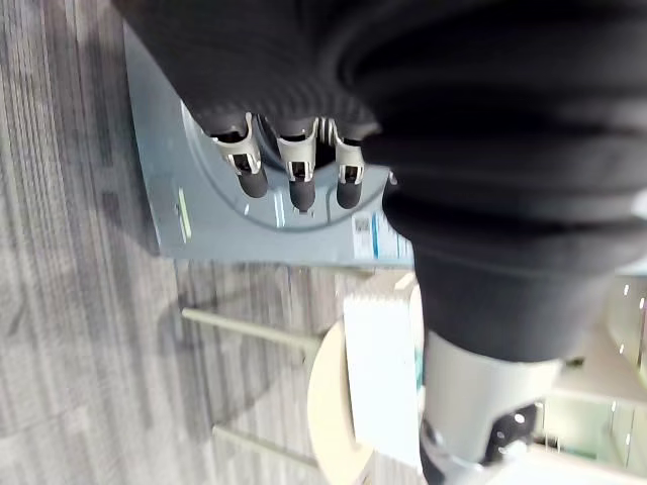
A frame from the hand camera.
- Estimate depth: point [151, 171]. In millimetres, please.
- Around 638 mm.
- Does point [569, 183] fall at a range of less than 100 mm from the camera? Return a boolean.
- True
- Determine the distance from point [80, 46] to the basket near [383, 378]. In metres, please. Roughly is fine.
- It's about 0.85 m.
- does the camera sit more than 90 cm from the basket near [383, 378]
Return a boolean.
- False
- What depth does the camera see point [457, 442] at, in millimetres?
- I'd estimate 87 mm.
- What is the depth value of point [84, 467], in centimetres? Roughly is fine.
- Roughly 59 cm.
